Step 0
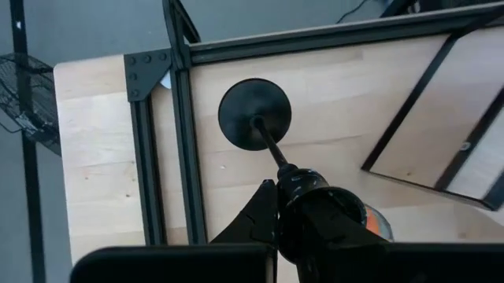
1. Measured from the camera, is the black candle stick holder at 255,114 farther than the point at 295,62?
No.
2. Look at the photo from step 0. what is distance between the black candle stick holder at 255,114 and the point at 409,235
About 25.7 cm.
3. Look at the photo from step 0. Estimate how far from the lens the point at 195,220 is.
About 32.5 cm.
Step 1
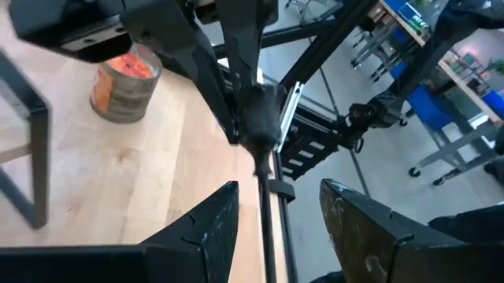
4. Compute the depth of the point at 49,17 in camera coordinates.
About 11.8 cm.
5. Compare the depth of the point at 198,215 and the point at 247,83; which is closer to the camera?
The point at 198,215.
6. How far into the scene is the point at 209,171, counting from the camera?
About 40.6 cm.
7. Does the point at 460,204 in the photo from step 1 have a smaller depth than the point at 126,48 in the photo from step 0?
No.
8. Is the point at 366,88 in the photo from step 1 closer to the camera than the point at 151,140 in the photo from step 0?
No.
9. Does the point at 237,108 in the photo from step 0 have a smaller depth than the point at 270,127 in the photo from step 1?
No.
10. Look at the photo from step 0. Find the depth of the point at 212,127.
About 33.4 cm.
